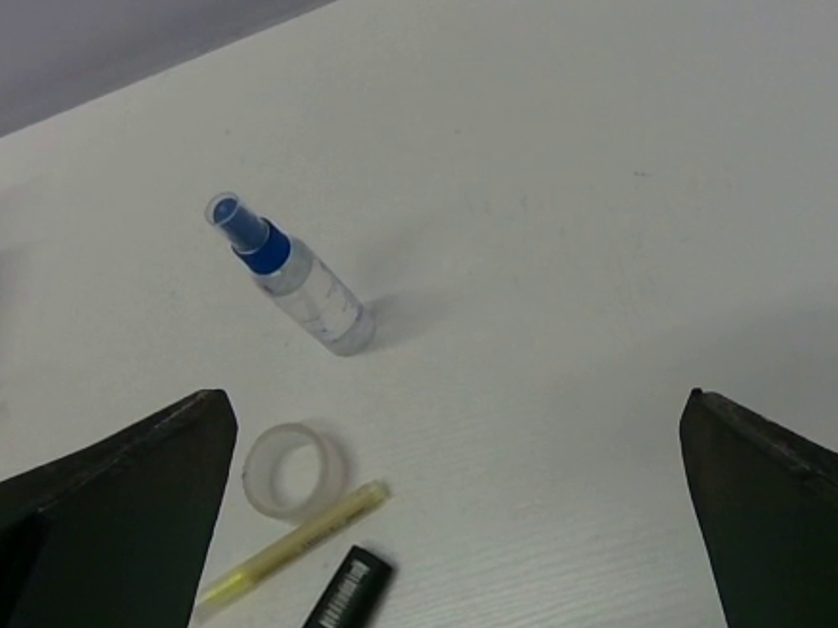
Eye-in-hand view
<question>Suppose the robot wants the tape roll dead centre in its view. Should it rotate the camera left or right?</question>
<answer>Left.</answer>
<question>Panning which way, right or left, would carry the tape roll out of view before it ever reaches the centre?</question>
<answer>Right.</answer>
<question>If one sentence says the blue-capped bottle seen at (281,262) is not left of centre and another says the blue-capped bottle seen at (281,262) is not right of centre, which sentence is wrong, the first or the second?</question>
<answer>The first.</answer>
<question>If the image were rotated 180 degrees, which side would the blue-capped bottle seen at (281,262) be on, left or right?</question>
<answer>Right.</answer>
